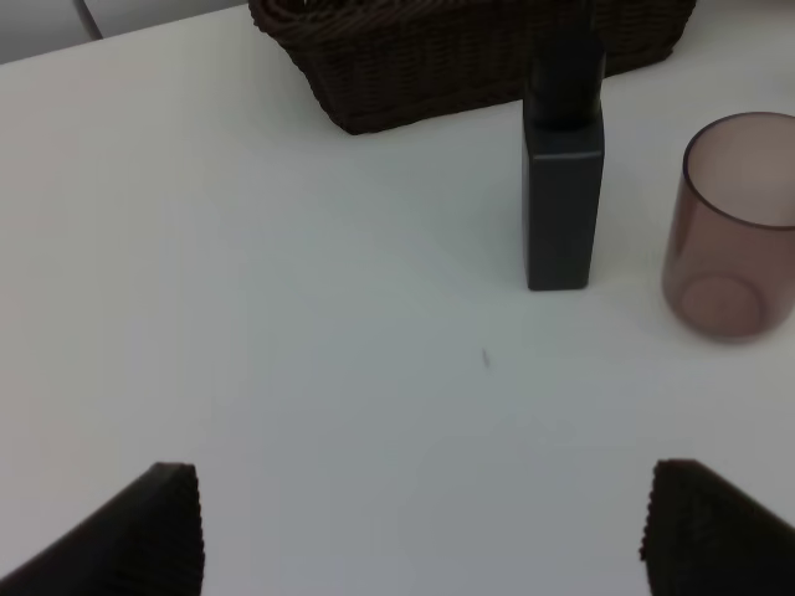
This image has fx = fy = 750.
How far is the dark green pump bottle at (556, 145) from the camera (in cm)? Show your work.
True span ≈ 3.5 cm
Edge pixels: (526, 145), (604, 145)
Span in the image = 604 - 526 = 78 px
Depth = focal length × true span / span in the image = 750 × 3.5 / 78 = 33.7 cm
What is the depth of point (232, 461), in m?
0.387
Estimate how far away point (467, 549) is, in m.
0.349
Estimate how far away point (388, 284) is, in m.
0.441
